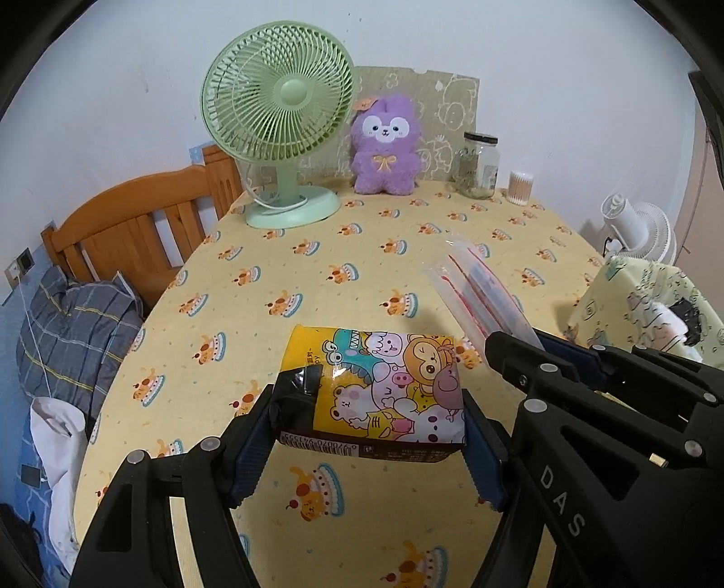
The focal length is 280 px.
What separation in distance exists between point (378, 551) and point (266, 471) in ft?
0.290

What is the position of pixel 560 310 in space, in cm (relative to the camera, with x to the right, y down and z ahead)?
(22.4, -0.7, 26.4)

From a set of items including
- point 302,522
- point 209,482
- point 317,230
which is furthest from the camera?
point 317,230

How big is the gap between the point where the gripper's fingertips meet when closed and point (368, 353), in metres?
0.027

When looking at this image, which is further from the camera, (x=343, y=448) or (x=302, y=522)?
(x=302, y=522)

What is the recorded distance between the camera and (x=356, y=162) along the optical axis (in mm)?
496

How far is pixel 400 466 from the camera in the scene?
0.161 meters

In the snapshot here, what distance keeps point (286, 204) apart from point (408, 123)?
0.292 metres

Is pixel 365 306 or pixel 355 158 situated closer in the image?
pixel 365 306

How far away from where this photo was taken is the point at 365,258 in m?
0.341

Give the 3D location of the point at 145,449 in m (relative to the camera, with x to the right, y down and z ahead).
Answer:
(-0.177, 0.108, 0.153)

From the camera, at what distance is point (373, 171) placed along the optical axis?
1.595 ft

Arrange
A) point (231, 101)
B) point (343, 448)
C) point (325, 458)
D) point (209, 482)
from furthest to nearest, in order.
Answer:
point (231, 101)
point (325, 458)
point (343, 448)
point (209, 482)

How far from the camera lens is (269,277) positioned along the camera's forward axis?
31.6cm

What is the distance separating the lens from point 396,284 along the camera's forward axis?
0.988 ft

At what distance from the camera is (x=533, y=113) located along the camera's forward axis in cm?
45.8

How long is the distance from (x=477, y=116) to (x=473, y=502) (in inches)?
27.72

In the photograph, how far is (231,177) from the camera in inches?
21.12

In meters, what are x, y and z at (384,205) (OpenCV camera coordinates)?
(0.035, -0.199, 0.474)

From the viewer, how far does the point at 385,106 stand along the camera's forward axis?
0.454 metres

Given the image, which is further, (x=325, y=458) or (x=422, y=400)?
(x=325, y=458)

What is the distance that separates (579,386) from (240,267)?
0.365 meters

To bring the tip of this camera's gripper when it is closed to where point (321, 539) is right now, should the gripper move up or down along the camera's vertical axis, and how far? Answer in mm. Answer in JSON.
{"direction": "down", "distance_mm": 98}

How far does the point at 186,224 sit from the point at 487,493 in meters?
0.795

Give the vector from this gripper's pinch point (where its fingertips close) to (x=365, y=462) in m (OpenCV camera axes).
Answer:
(0.000, 0.060, 0.033)

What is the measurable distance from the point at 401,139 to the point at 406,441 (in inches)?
21.01

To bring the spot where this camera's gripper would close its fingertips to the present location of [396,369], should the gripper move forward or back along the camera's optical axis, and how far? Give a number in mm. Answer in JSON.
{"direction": "back", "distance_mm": 22}
